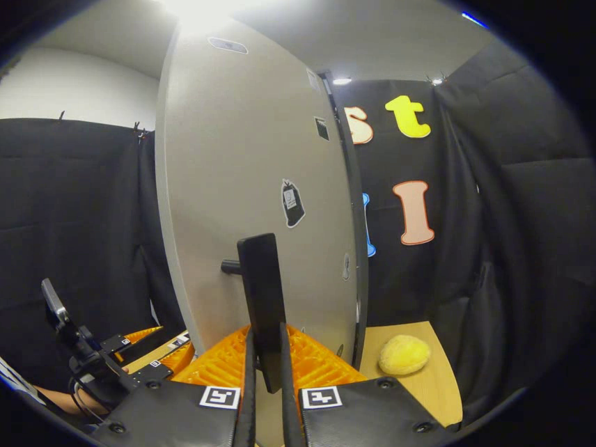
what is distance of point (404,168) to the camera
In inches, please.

32.1 inches

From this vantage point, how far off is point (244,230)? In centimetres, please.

14.8 centimetres

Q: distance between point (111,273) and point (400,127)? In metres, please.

1.711 metres

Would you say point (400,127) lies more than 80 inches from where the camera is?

no

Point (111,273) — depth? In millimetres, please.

922 millimetres

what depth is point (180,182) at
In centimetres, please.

10.7 centimetres

